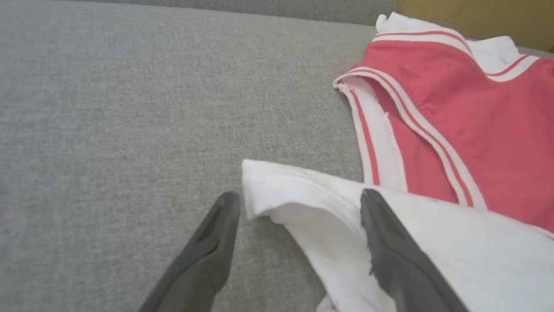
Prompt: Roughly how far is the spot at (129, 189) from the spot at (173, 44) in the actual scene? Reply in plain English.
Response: approx 10 cm

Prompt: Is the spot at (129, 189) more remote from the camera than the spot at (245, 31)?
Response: Nope

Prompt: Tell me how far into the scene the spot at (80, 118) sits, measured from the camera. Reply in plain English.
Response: Roughly 14 cm.

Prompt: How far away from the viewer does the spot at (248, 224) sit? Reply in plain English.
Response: The spot at (248, 224) sits about 12 cm away.

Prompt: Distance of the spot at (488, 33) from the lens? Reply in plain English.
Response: That's 45 cm.

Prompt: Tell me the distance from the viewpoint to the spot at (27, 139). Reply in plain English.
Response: I'd say 13 cm.

